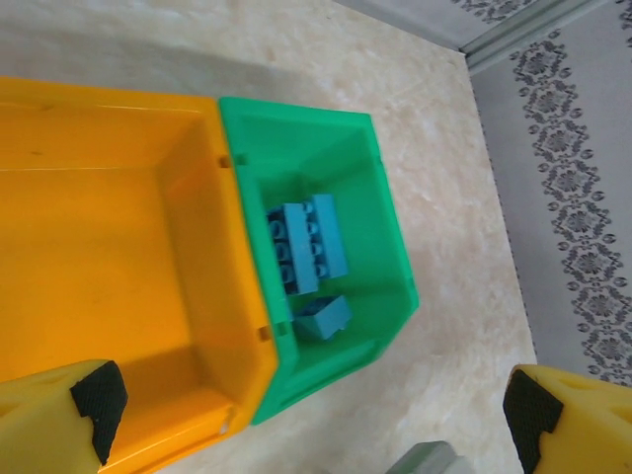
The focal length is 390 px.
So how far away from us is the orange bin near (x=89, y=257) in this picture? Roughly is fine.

Around 22 centimeters

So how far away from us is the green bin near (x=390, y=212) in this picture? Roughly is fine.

Around 27 centimeters

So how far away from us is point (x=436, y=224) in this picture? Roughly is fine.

Around 44 centimeters

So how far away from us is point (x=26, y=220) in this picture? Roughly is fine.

Around 20 centimeters

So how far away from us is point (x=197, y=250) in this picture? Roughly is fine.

Around 22 centimeters

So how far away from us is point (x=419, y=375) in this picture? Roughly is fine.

Around 38 centimeters

